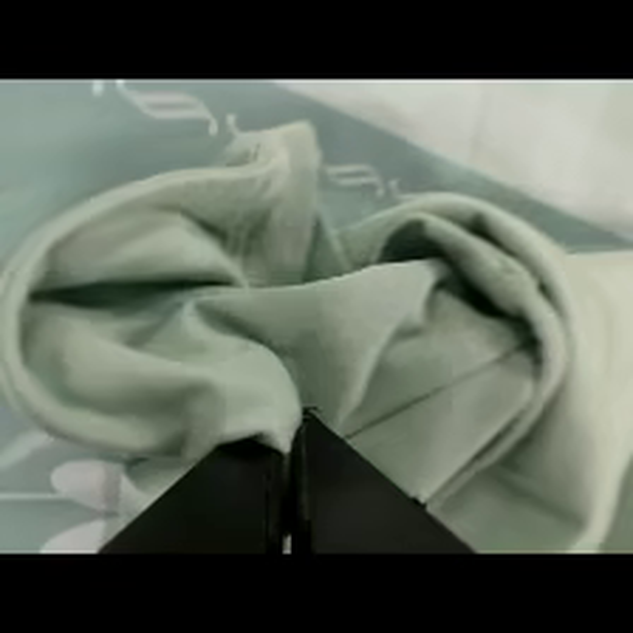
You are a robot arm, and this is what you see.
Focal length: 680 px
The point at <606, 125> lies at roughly 31.7 cm from the camera.
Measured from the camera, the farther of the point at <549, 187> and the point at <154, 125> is the point at <549, 187>.
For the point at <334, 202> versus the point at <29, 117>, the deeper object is the point at <334, 202>.
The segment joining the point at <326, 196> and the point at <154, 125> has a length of 6.4 cm.
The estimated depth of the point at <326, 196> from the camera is 22.9 cm.
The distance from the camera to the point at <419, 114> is 25.0 cm.
